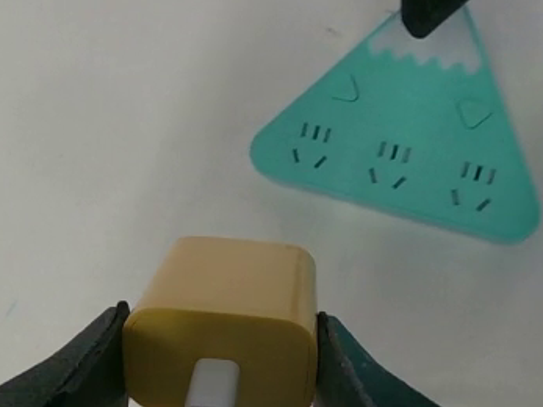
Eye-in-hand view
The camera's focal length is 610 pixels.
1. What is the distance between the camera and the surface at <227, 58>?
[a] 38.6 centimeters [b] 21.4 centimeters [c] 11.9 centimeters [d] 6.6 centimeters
a
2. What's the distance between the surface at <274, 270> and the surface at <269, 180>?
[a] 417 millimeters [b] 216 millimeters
b
